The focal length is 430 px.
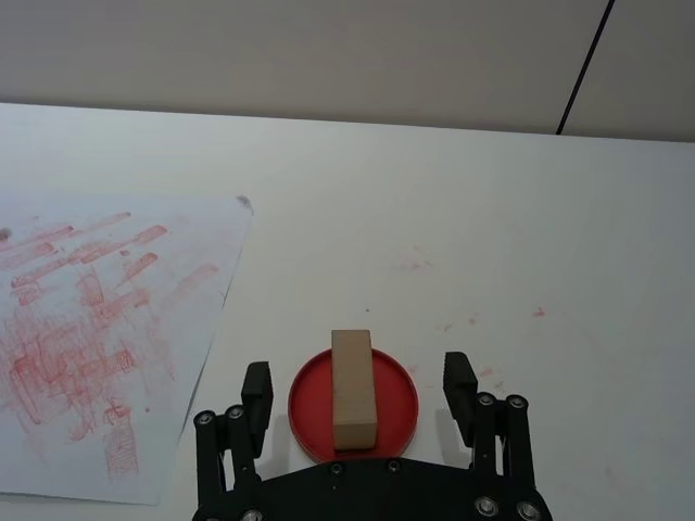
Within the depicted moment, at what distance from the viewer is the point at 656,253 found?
0.989 ft

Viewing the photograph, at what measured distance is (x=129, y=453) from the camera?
8.06 inches

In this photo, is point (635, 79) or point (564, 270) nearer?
point (564, 270)

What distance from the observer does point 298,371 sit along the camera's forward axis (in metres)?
0.236

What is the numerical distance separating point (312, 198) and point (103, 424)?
20.4 cm

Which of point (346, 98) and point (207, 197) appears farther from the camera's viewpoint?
point (346, 98)

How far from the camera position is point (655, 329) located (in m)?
0.258

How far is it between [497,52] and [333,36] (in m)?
0.139

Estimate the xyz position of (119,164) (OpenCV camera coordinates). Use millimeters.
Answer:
(-190, -81, 357)

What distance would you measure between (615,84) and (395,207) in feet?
0.734

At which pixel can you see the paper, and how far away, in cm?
[97, 326], 25.1 cm

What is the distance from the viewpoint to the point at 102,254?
0.289 m

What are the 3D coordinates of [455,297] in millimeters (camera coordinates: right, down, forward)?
(70, 24, 274)

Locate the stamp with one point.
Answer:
[353, 388]

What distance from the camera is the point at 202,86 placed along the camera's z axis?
1.350ft

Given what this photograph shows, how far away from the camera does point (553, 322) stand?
10.28 inches

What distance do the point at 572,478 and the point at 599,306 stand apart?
0.379ft

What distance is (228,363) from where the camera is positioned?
238mm

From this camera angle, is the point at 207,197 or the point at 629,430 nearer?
the point at 629,430
